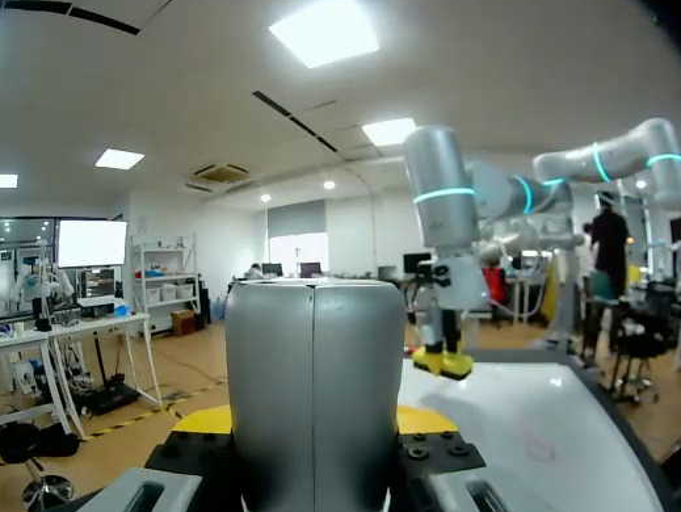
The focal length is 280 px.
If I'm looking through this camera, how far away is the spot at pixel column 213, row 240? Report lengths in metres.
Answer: Around 5.16m.
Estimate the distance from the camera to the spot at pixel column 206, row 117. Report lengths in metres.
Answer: Looks like 2.39m.
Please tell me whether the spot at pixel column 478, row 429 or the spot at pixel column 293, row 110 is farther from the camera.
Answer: The spot at pixel column 293, row 110 is the farther one.
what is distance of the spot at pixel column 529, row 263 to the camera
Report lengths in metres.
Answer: 4.08m or so.
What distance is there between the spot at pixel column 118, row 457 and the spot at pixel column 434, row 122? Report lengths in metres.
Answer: I get 4.11m.
